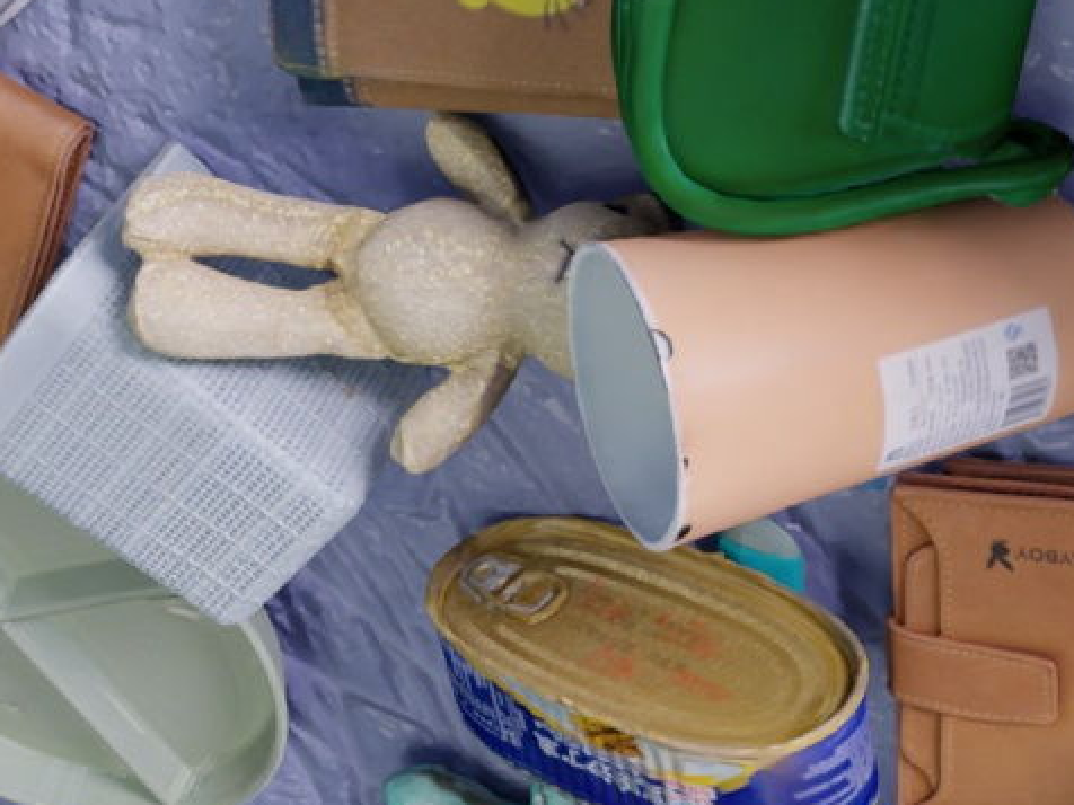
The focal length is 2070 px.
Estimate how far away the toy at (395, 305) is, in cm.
57.2
